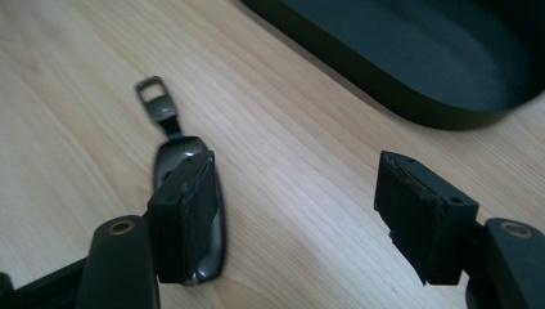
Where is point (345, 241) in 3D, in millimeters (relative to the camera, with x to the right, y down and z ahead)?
(46, 53, 173)

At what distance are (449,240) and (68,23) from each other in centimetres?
30.6

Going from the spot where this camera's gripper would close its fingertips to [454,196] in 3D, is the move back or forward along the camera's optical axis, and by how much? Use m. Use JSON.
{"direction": "back", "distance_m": 0.044}

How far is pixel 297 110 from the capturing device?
0.208 metres

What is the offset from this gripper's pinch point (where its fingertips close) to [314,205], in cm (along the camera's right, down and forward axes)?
(1.9, 2.4, 6.9)

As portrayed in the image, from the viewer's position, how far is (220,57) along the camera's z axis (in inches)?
8.87

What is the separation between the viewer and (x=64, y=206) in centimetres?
17.8

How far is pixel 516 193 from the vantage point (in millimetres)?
186

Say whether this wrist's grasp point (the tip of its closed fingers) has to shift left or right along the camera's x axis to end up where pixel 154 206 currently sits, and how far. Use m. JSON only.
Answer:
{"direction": "left", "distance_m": 0.037}

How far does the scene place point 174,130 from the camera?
0.186m

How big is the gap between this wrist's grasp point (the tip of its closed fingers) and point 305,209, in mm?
74

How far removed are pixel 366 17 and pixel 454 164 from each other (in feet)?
0.472

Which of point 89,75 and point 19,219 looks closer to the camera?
point 19,219

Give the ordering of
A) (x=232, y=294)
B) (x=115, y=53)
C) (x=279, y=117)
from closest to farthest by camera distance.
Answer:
(x=232, y=294) < (x=279, y=117) < (x=115, y=53)

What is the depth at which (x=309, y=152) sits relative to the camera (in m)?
0.195

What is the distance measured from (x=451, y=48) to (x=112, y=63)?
0.279 meters

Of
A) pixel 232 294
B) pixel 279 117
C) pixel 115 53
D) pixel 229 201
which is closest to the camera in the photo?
pixel 232 294

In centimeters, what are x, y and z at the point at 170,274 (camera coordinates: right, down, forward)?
(-2.5, 3.0, 6.9)

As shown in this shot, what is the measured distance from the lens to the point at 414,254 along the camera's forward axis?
76mm

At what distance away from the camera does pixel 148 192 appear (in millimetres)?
182

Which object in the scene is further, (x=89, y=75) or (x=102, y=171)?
(x=89, y=75)

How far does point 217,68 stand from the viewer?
221mm

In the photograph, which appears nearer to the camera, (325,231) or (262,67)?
(325,231)

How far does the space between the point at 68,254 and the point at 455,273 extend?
0.649ft

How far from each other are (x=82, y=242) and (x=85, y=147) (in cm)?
6.5

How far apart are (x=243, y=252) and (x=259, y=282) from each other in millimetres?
19

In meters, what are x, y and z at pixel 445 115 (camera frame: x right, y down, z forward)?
(0.116, -0.027, 0.185)
